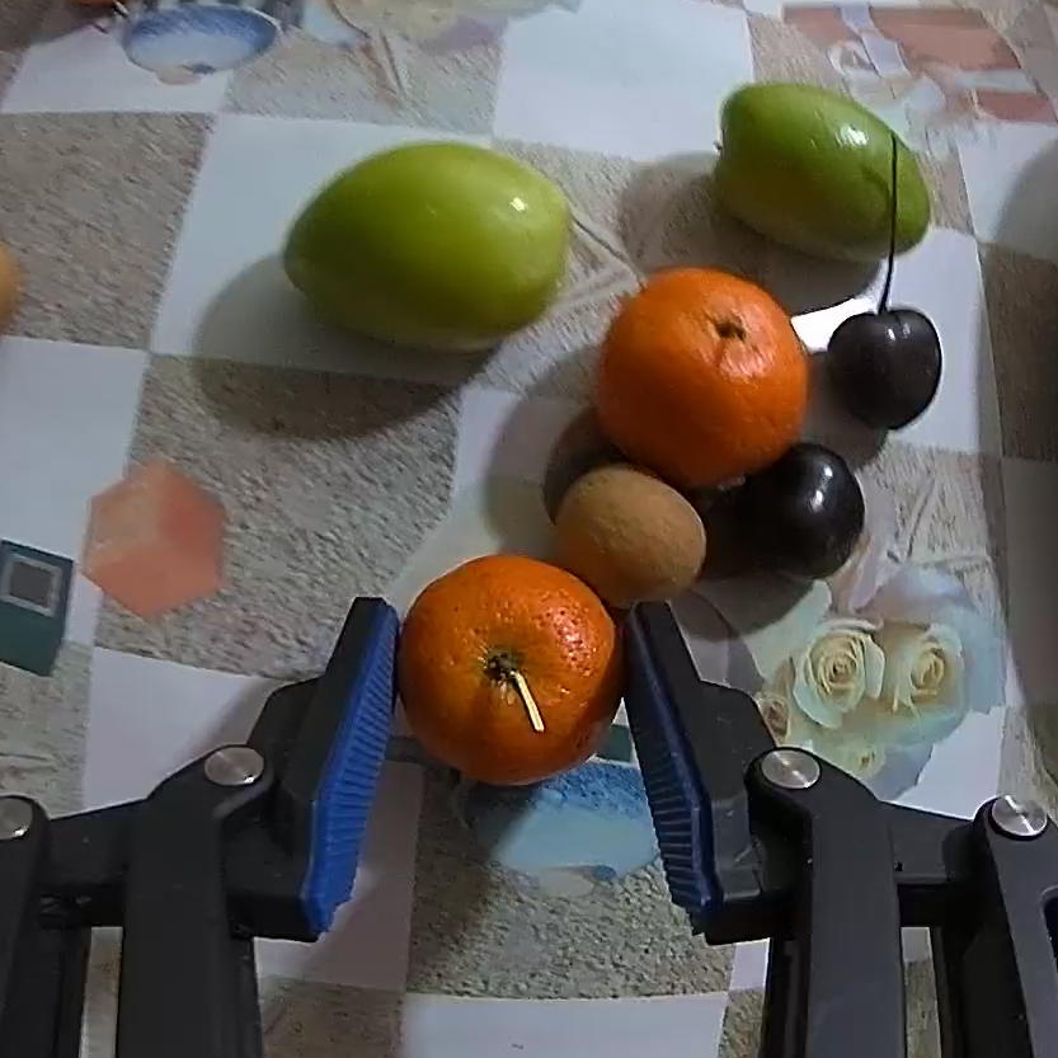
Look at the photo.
[request] Would you mind estimating how wide the green mango located at (x=427, y=245) is? I need it in metres. Number only.
[reply] 0.047
[request] Find the depth of the small tan fruit located at (x=631, y=537). I need it in metres. Number only.
[reply] 0.127
